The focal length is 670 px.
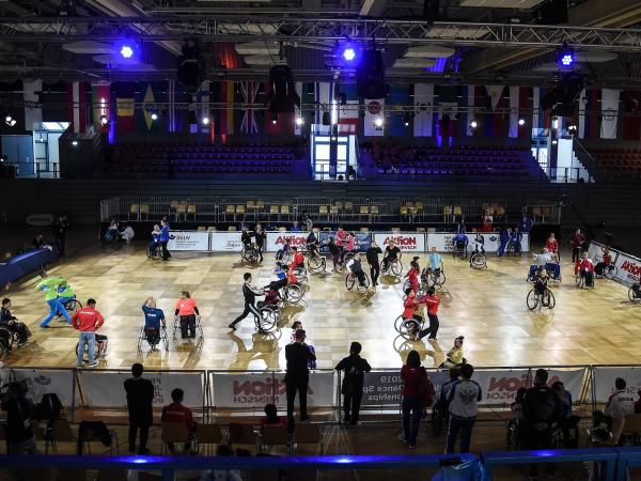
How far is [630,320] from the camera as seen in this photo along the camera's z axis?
18442mm

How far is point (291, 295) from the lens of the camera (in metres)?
20.0

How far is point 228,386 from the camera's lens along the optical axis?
11.4m

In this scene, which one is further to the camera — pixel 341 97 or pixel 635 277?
pixel 341 97

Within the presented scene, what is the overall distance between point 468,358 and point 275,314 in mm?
4928

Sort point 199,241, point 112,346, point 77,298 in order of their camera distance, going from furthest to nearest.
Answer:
point 199,241, point 77,298, point 112,346

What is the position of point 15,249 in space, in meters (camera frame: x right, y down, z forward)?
(-12.87, 0.38, 28.31)

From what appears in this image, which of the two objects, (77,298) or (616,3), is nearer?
(616,3)

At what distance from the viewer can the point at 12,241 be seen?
30598 millimetres

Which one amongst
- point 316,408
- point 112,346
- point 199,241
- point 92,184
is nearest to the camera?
point 316,408

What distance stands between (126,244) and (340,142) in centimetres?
1572

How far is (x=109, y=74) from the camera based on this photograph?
105 ft

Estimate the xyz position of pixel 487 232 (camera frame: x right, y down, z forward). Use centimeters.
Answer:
(749, -36, 2967)

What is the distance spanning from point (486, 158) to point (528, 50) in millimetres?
17782

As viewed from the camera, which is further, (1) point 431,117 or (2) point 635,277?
(1) point 431,117

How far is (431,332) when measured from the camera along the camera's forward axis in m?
15.7

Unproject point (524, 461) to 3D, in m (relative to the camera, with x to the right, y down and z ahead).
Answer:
(1.42, 1.54, 4.61)

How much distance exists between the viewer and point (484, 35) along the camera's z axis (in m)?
22.1

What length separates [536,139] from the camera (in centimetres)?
4282

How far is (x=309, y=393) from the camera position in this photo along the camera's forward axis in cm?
1158

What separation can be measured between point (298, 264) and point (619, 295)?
34.4 ft

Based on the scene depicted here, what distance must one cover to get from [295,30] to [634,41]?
9.85 meters

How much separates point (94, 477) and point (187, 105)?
25.9 m
